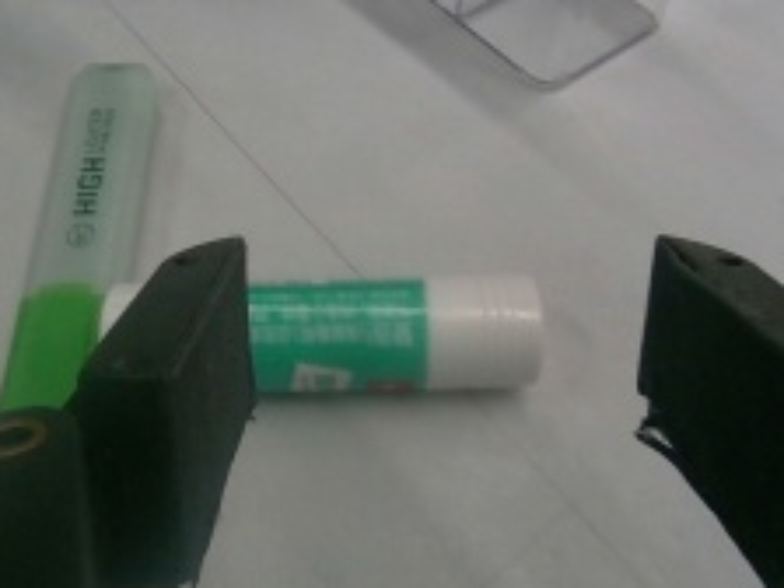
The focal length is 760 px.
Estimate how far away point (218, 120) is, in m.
0.230
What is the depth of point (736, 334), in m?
0.079
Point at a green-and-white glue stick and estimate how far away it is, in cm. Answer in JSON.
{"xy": [393, 334], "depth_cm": 16.4}
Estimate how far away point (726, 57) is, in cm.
25.1
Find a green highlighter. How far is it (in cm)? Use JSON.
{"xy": [75, 243], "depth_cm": 18.6}
